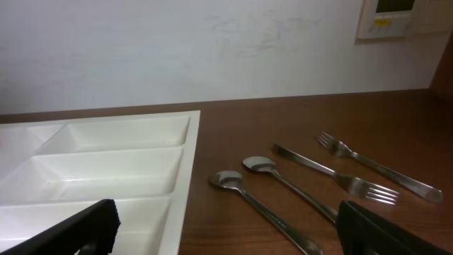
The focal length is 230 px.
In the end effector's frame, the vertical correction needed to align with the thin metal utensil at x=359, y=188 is 140 millimeters down.
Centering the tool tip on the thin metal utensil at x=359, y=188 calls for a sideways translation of 188 millimeters right.
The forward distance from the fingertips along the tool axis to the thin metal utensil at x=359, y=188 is 185 millimeters.
